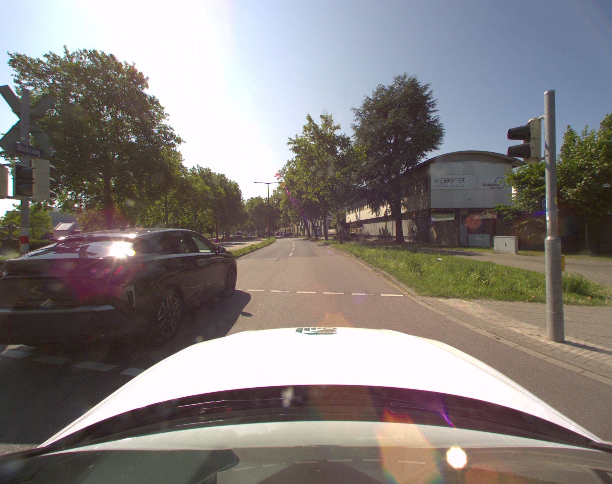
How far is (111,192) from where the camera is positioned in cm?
2583

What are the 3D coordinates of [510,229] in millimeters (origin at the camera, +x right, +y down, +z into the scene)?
(15806, -962, 19090)

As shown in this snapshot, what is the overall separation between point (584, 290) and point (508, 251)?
10.8m

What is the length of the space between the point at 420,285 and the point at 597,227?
53.3 ft

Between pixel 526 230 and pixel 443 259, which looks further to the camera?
pixel 526 230

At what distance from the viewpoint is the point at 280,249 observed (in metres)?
24.6

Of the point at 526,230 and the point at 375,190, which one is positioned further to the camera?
the point at 375,190

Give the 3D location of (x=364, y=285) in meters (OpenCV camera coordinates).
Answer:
(1.62, 1.16, 6.93)

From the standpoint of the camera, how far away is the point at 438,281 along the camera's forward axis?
636cm

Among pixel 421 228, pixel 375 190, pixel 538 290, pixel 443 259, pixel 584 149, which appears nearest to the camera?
pixel 538 290

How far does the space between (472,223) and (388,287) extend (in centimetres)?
2059

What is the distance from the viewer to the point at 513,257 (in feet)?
42.7

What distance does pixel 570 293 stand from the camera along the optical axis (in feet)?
17.6

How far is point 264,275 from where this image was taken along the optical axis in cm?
924

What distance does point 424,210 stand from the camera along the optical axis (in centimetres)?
2938

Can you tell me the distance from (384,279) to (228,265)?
4.51m

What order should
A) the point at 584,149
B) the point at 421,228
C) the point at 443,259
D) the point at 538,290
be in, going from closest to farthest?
the point at 538,290 → the point at 443,259 → the point at 584,149 → the point at 421,228

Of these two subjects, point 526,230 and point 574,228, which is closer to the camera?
point 574,228

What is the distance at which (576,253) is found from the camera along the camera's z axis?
45.1 ft

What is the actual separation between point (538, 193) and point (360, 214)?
1516 inches

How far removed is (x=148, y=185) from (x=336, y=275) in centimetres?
2464

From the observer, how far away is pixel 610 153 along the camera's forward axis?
1239 centimetres

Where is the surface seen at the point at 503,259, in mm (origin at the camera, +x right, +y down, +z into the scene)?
(9637, 856, 12098)
